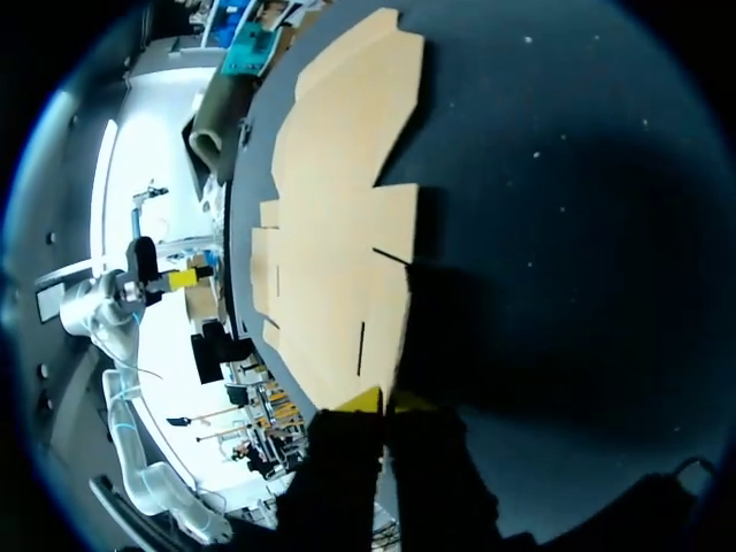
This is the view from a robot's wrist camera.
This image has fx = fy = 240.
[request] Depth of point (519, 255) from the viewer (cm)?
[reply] 8.4 cm
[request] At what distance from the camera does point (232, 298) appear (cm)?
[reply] 122.7 cm
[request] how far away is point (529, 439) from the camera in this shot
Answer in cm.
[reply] 8.4 cm
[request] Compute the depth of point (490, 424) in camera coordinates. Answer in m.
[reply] 0.100 m
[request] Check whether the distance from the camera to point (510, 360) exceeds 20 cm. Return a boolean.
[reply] False
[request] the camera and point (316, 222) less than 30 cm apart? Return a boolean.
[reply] True
